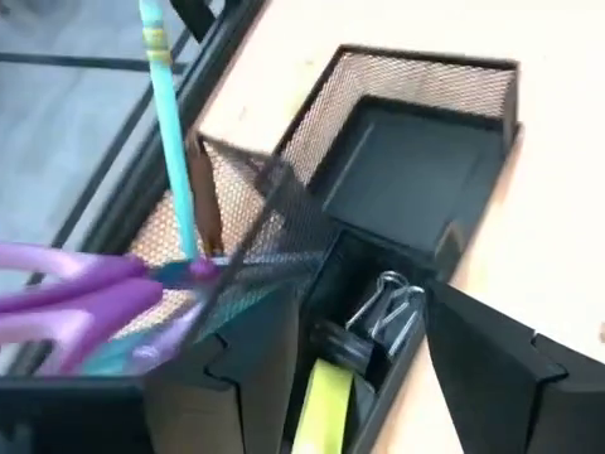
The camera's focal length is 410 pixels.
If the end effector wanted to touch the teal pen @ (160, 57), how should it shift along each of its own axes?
Left: 66 millimetres / up: 64 millimetres / forward: 52 millimetres.
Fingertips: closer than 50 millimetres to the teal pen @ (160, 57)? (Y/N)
N.
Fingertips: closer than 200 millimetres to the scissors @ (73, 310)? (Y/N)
Y.
